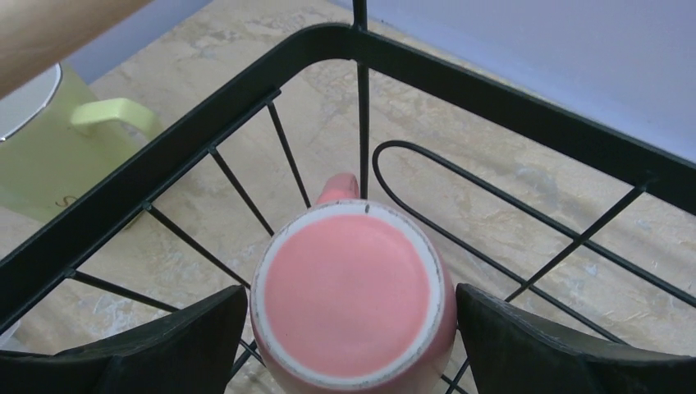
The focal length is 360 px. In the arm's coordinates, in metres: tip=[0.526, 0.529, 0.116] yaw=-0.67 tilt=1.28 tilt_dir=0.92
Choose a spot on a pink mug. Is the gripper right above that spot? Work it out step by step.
Pink mug: at (354, 311)
Spot straight below the gripper: (348, 289)
Offset right in the picture ≈ 0.005 m
Offset up in the picture ≈ -0.020 m
Picture right, in the arm's axes = (cos(yaw), sin(yaw)) = (cos(-0.67), sin(-0.67)) = (0.784, -0.621)
Picture up, in the arm's axes = (-sin(yaw), cos(yaw)) = (0.621, 0.784)
Move = offset right * picture right + offset up * picture up = 0.005 * (0.784, -0.621) + (-0.020) * (0.621, 0.784) = (-0.009, -0.019) m
Target = tip + move = (0.526, 0.529) + (-0.009, -0.019) = (0.517, 0.510) m
Distance to move = sqrt((-0.009)^2 + (-0.019)^2) = 0.021 m
Lined up (within 0.02 m)? 0.021 >= 0.02, so no
